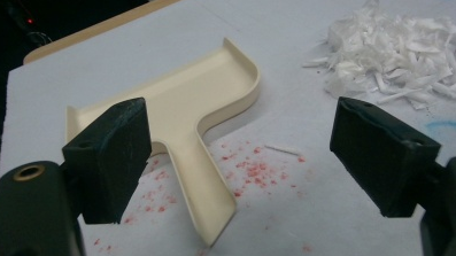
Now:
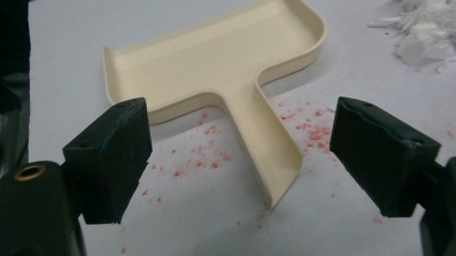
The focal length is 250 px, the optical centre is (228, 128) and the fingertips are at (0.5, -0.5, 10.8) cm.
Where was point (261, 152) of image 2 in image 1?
[201, 192]
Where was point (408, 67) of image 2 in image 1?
[335, 100]
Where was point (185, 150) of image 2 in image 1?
[136, 197]
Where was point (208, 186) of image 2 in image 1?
[154, 229]
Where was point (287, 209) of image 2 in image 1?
[225, 245]
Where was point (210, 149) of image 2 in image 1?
[159, 194]
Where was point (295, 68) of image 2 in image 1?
[238, 110]
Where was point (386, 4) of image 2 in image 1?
[317, 46]
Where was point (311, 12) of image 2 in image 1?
[247, 58]
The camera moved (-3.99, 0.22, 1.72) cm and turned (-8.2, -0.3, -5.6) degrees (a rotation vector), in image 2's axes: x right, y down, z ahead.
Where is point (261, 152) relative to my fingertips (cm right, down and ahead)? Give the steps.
In image 1: (201, 192)
Lens distortion: small
Corrected for the turn = (201, 192) rotated by (8.2, 0.3, 5.6) degrees = (199, 152)
Shift in x = 199 − 261 = -62 px
Pixels from centre = 199 − 228 = -29 px
Depth = (focal length × move right − pixels from centre × move ahead) / shift = (250 × (-3.99) − (-29) × 1.72) / (-62) = (-997.5 − (-49.88)) / (-62) = -947.62 / (-62) = 15.3 cm
Right of the camera = (x − centre x) × depth / focal length = (261 − 228) × 15.3 / 250 = 2.0 cm
Down from the camera = (y − centre y) × depth / focal length = (152 − 128) × 15.3 / 250 = 1.5 cm
Offset = (right, down, depth) − fingertips = (2.0, 1.5, 15.3) − (0.5, -0.5, 10.8) = (1.5, 2.0, 4.5) cm
Would the fingertips close on that exact spot? no
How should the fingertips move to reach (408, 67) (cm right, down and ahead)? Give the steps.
In image 1: (335, 100)
Lens distortion: small
Corrected for the turn = (335, 100) rotated by (8.2, 0.3, 5.6) degrees = (343, 74)
Shift in x = 343 − 408 = -65 px
Pixels from centre = 343 − 228 = 115 px
Depth = (focal length × move right − pixels from centre × move ahead) / shift = (250 × (-3.99) − 115 × 1.72) / (-65) = (-997.5 − 197.8) / (-65) = -1195.3 / (-65) = 18.4 cm
Right of the camera = (x − centre x) × depth / focal length = (408 − 228) × 18.4 / 250 = 13.2 cm
Down from the camera = (y − centre y) × depth / focal length = (67 − 128) × 18.4 / 250 = -4.5 cm
Offset = (right, down, depth) − fingertips = (13.2, -4.5, 18.4) − (0.5, -0.5, 10.8) = (12.7, -4.0, 7.6) cm
Would the fingertips close on that exact spot? no
